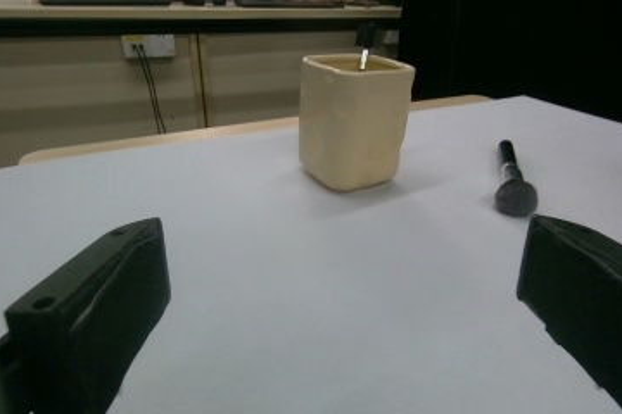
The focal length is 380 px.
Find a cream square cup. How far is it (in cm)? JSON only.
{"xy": [356, 119], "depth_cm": 30.7}
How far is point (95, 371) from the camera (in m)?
0.064
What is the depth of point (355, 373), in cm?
18.9
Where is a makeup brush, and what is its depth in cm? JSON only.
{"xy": [512, 180], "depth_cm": 33.2}
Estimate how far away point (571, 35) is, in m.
1.043
